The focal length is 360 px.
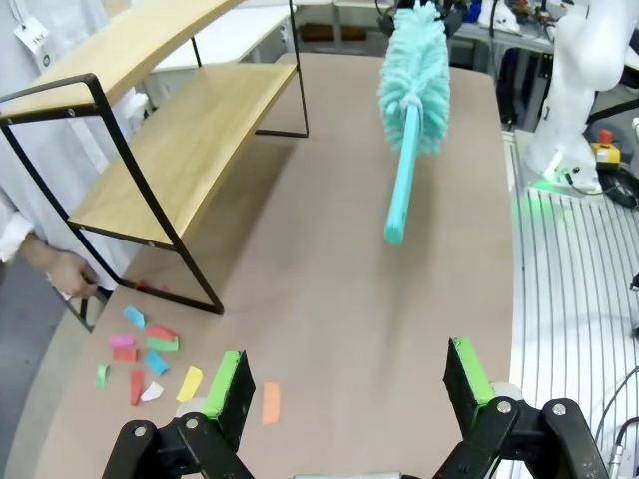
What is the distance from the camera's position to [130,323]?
0.48 meters

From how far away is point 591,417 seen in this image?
0.45 meters

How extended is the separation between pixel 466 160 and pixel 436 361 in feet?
1.29

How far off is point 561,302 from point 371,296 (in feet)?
1.36

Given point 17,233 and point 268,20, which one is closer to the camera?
point 17,233

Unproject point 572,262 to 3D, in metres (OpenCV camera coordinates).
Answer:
(0.528, 0.037, 0.644)

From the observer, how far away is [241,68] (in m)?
0.58

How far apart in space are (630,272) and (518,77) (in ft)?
6.66

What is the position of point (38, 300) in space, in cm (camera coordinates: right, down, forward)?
(-153.2, 29.7, 150.1)

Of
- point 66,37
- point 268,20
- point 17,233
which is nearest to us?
point 66,37

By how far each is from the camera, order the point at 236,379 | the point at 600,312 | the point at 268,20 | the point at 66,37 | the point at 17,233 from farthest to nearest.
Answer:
the point at 268,20 → the point at 600,312 → the point at 17,233 → the point at 66,37 → the point at 236,379

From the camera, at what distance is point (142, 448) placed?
81 millimetres

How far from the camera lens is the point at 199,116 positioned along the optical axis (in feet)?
1.64

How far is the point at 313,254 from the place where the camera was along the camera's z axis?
53.2 cm

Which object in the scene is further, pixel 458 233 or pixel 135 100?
pixel 135 100

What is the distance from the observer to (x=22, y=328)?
4.611 feet

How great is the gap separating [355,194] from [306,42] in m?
3.10

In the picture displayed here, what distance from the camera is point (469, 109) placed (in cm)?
74.0

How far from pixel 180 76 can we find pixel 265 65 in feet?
2.24

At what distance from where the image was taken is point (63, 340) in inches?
53.65

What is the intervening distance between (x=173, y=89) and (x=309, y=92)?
2.026ft

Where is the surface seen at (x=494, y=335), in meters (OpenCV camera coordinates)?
(0.226, 0.120, 0.435)

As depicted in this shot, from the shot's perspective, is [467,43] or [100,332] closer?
[100,332]
